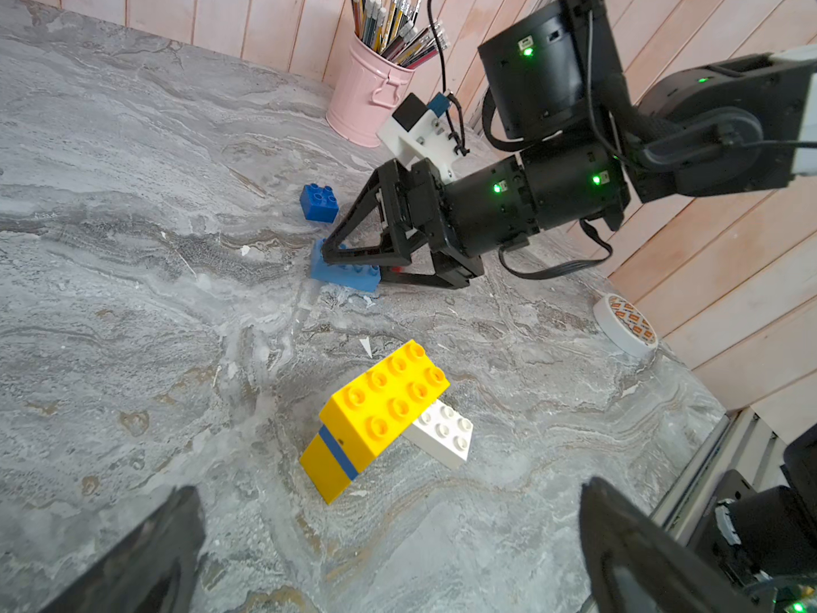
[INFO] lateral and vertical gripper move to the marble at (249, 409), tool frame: 0.092 m to the left, 0.092 m down.
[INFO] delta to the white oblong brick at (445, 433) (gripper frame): 0.038 m to the right, 0.128 m down, 0.136 m forward.
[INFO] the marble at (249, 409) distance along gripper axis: 0.122 m.
